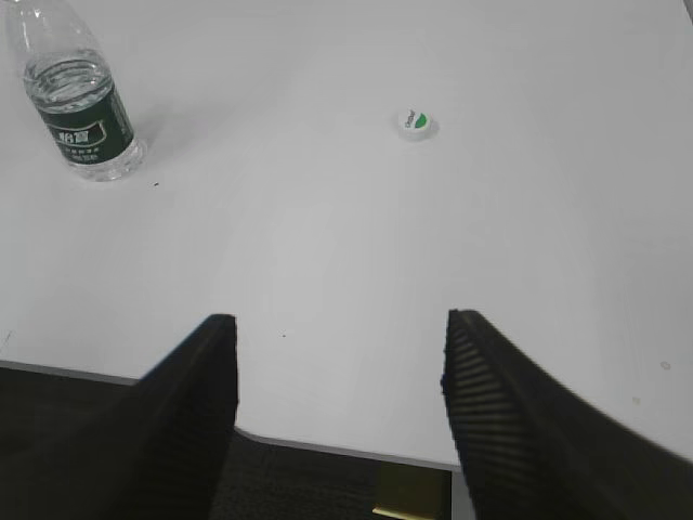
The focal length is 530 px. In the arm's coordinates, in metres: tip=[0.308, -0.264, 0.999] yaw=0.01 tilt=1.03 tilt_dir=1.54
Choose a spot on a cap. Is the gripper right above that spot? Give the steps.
Cap: at (416, 125)
Where the gripper would land: (316, 510)
Error right in the image ≈ 0.088 m
Error up in the image ≈ 0.317 m
Image right, in the arm's axes = (cos(yaw), sin(yaw)) = (cos(0.01), sin(0.01)) = (1.000, 0.010)
Image up, in the arm's axes = (-sin(yaw), cos(yaw)) = (-0.010, 1.000)
Move = error right × image right + error up × image up = 0.088 × (1.000, 0.010) + 0.317 × (-0.010, 1.000) = (0.085, 0.318) m
New position = tip + move = (0.308, -0.264) + (0.085, 0.318) = (0.393, 0.054) m
Length of the move = √(0.085² + 0.318²) = 0.329 m
Lined up (within 0.02 m)? 0.329 ≥ 0.02, so no
